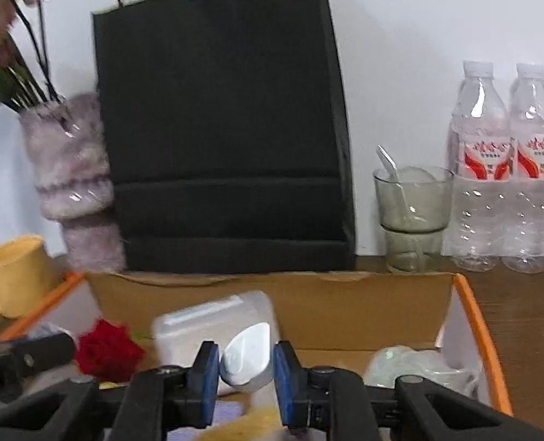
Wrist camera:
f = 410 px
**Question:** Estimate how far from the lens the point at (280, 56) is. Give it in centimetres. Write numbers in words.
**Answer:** Thirty-three centimetres.

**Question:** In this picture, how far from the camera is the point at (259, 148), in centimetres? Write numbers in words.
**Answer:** Thirty-seven centimetres.

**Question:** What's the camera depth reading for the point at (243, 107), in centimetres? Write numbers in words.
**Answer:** Thirty-six centimetres.

